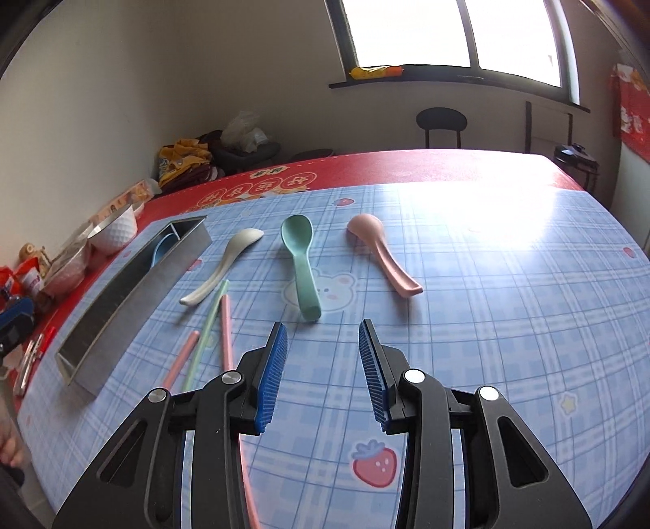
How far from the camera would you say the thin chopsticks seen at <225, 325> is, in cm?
Around 20.4 centimetres.

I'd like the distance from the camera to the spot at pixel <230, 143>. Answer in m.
Looks like 1.028 metres.

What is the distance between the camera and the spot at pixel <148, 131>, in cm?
Roughly 83.0 centimetres from the viewpoint.

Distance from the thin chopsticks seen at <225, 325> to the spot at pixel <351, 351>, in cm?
Close to 11.0 centimetres.

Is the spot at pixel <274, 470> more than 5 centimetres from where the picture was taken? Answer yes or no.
Yes

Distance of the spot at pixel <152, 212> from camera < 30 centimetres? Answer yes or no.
No

